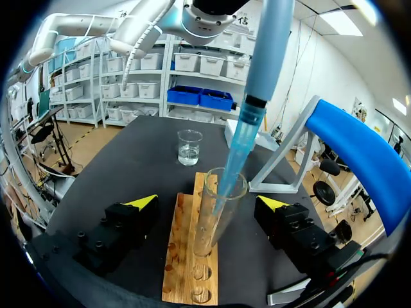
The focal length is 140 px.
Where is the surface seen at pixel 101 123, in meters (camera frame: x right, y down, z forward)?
(-2.090, -0.528, 1.996)

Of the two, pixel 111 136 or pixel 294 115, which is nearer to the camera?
pixel 111 136

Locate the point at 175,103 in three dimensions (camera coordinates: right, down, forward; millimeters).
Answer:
(-415, -590, 1622)

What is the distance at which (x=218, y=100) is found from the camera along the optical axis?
5.159 ft

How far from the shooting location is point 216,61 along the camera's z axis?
1.31 meters

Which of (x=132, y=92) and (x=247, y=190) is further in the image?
(x=132, y=92)

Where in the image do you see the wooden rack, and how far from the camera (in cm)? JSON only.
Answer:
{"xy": [189, 257], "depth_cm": 14.5}

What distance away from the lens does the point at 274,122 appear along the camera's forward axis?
7.631 feet

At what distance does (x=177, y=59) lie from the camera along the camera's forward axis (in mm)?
1317

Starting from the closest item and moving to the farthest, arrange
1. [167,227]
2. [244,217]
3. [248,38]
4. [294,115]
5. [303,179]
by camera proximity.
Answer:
[167,227] → [244,217] → [248,38] → [303,179] → [294,115]

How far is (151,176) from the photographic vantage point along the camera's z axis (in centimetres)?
31.7

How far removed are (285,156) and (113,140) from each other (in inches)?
94.03

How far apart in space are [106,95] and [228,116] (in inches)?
79.56

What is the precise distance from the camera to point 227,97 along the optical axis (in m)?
1.90

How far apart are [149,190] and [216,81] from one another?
6.988ft

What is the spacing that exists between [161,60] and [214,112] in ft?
3.72

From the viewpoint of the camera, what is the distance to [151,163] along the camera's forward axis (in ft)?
1.17

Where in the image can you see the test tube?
(217, 215)

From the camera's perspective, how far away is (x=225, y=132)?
552 mm
